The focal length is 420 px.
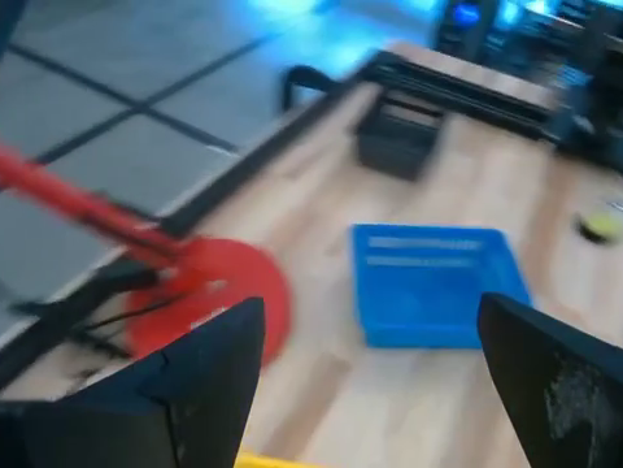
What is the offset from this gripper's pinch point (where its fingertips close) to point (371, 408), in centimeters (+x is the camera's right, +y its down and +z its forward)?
(3.3, 12.3, 23.3)

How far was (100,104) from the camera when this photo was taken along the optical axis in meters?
2.131

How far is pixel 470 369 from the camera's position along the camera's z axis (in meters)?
0.366

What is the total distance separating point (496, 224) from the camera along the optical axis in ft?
1.617

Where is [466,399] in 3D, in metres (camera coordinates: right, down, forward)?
(0.132, 0.141, 0.348)

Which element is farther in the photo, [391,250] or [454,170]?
[454,170]

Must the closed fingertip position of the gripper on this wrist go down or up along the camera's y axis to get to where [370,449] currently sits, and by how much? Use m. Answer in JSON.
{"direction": "down", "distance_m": 0.146}

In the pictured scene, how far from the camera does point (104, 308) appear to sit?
37.2cm

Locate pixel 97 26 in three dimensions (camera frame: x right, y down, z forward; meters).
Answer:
(-1.330, -1.295, 2.711)

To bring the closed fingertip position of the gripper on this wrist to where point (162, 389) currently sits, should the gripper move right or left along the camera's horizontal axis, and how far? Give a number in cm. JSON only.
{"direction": "left", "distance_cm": 3.9}

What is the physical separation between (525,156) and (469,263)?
26.3 cm

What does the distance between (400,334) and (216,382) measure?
289mm

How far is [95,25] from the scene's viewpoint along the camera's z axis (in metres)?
2.721

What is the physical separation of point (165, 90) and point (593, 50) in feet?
7.216

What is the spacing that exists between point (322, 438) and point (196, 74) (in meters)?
2.380

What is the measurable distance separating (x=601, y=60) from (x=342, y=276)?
0.369 metres

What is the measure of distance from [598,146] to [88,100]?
2251mm

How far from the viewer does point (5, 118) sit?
2.014m

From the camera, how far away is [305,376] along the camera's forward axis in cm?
35.9

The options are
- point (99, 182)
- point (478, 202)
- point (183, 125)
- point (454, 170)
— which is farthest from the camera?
point (183, 125)

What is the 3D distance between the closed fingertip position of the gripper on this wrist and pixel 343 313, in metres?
0.298

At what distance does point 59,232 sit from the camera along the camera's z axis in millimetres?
1560

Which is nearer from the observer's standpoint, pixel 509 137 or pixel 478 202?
pixel 478 202

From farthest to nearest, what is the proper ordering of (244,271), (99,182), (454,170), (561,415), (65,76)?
(65,76) > (99,182) > (454,170) > (244,271) > (561,415)

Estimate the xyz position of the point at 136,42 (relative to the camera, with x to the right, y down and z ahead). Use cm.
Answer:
(-104.7, -115.3, 259.9)

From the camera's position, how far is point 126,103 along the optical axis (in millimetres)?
2152

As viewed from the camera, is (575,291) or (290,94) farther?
(290,94)
